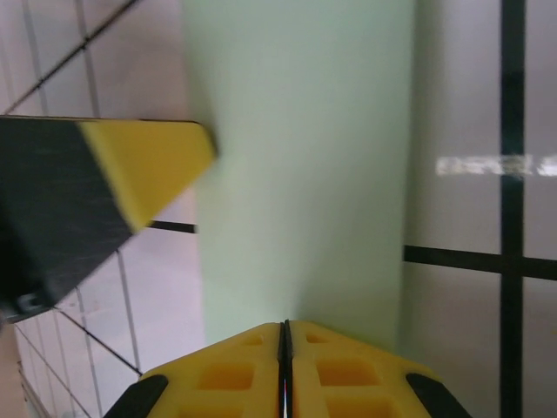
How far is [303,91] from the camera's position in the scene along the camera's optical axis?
0.095m

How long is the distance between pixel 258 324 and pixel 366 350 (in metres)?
0.061

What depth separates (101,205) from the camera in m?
0.099

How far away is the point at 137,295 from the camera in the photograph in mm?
201

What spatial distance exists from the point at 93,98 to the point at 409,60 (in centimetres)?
18.3

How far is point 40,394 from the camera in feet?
1.679

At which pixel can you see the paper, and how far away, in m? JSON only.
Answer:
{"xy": [300, 165], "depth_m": 0.101}

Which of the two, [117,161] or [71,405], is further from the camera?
[71,405]

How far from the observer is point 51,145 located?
3.64 inches

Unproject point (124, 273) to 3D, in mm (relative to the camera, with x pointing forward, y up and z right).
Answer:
(208, -37, -93)

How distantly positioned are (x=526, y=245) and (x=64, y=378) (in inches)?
18.04

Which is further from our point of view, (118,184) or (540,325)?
(118,184)

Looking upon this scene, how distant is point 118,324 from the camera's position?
0.230 meters

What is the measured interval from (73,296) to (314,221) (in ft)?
0.921

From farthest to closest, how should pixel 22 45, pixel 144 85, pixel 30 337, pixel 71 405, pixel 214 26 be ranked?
1. pixel 30 337
2. pixel 71 405
3. pixel 22 45
4. pixel 144 85
5. pixel 214 26

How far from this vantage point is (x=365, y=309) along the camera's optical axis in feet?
0.304

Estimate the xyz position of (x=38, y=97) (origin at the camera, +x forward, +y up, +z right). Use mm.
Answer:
(266, 90, -187)

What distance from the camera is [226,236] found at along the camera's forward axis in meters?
0.131
